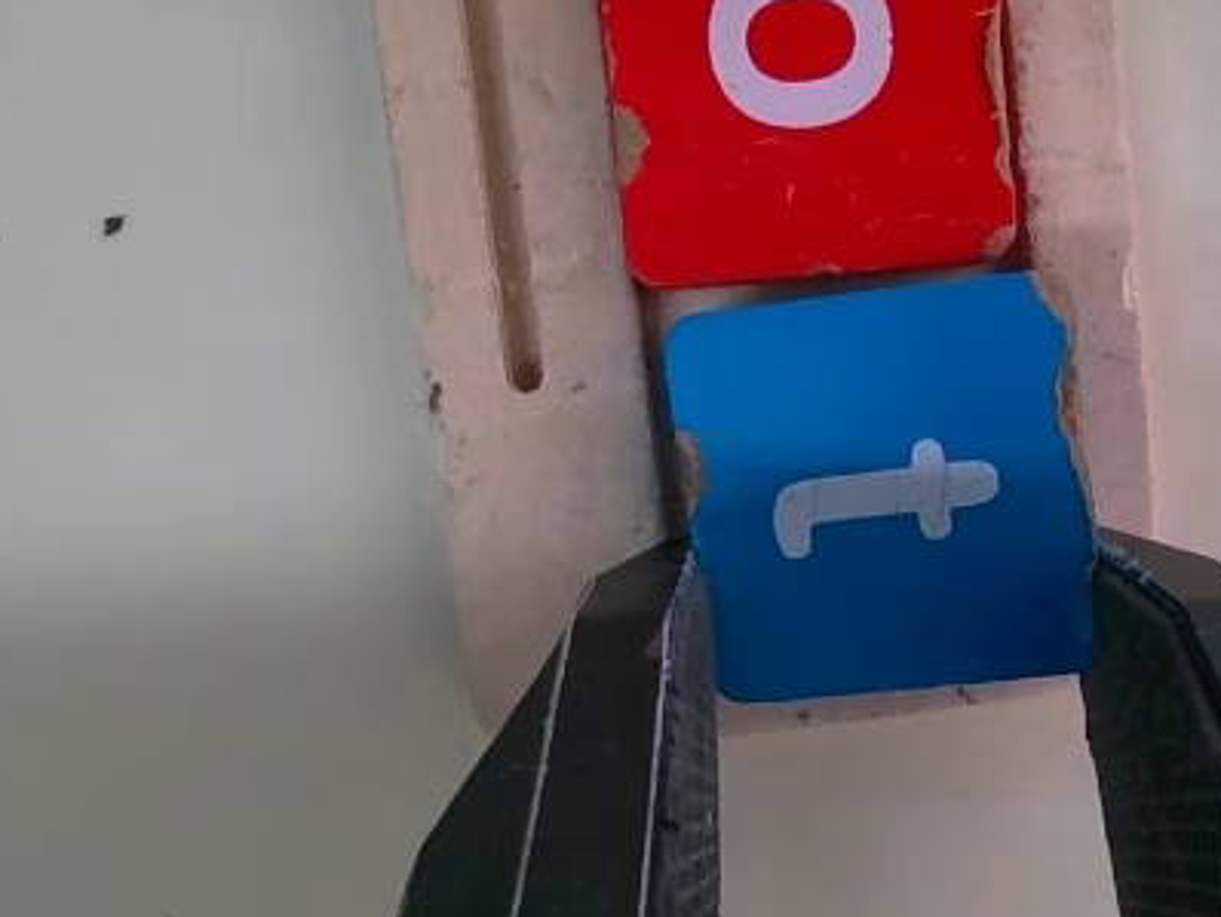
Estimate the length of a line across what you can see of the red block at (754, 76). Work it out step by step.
Physical size ≈ 3.0 cm
Edge pixels: (611, 89), (999, 56)
Apparent size = √((999 - 611)² + (89 - 56)²) = 389 px
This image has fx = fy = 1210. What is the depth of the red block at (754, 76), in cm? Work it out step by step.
Depth = focal length × physical size / apparent size = 1210 × 3.0 / 389 = 9.3 cm
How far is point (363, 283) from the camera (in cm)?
10.1
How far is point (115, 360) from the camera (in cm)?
10.3
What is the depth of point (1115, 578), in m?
0.088
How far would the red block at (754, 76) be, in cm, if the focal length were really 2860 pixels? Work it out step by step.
Depth = focal length × physical size / apparent size = 2860 × 3.0 / 389 = 22.1 cm
